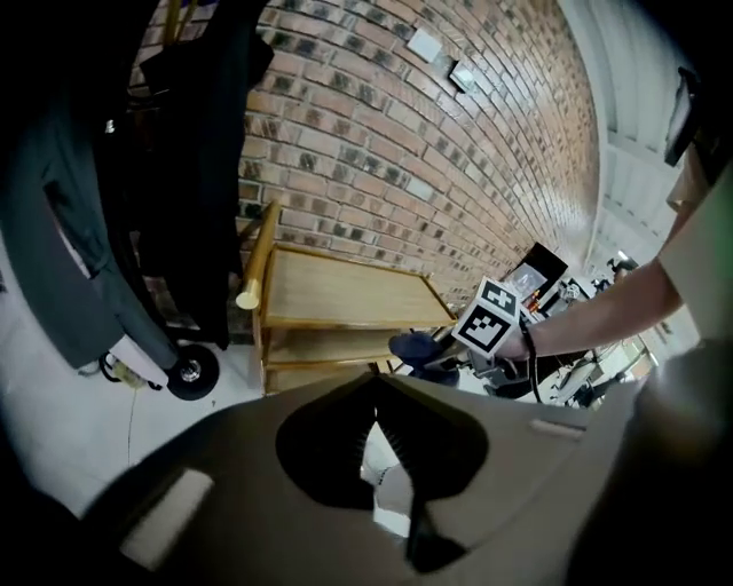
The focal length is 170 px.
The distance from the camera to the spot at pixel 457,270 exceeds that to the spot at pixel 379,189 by 0.471 metres.
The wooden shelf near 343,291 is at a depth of 0.490 metres.
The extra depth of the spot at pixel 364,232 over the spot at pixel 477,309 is 0.440 metres.
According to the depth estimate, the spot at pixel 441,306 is 0.674 metres from the camera.
